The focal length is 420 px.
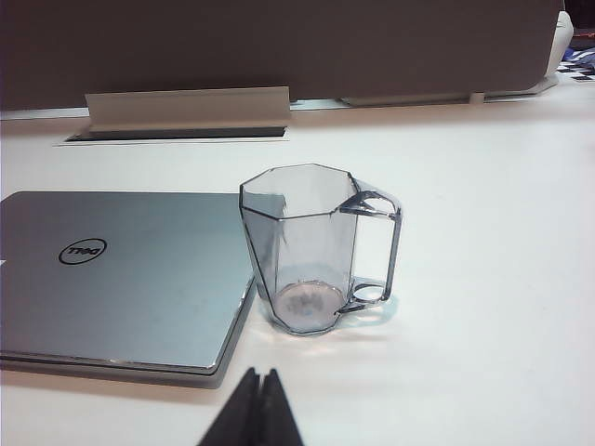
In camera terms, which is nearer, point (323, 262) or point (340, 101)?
point (323, 262)

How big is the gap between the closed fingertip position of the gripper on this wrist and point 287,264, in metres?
0.17

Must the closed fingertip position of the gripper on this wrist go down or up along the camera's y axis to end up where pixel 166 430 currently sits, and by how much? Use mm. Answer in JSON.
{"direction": "down", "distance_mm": 84}

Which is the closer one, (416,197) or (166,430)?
(166,430)

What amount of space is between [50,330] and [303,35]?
22.47 inches

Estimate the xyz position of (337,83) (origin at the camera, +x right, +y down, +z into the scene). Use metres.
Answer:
(0.060, -0.237, 0.725)

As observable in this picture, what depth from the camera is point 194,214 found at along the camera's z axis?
1.389 ft

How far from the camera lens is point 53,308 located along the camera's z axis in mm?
316

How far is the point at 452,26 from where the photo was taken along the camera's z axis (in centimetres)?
65.9

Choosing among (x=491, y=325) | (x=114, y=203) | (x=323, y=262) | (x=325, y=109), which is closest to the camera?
(x=323, y=262)

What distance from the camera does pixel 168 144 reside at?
0.67m

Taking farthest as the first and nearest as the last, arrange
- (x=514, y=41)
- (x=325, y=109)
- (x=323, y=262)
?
(x=325, y=109), (x=514, y=41), (x=323, y=262)

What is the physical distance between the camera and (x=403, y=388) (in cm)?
26.0

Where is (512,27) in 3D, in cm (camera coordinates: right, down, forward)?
(32.2, -29.9, 65.2)

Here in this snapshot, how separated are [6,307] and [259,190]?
0.704 feet

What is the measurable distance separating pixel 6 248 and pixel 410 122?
0.56 metres

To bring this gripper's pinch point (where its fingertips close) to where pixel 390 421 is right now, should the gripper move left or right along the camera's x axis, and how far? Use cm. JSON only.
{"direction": "right", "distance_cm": 5.9}

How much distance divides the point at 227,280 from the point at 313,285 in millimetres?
83

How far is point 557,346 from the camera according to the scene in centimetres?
27.9

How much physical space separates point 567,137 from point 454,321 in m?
0.41

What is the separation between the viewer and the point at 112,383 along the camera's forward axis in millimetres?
278

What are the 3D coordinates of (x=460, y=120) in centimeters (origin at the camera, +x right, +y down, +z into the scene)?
(24.8, -16.0, 66.8)

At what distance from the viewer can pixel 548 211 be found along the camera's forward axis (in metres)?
0.42

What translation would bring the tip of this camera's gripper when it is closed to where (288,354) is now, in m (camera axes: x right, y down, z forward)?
(-0.001, 0.053, 0.193)

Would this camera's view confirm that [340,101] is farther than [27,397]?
Yes

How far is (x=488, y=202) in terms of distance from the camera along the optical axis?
0.45 metres

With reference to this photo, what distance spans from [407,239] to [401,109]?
413 millimetres
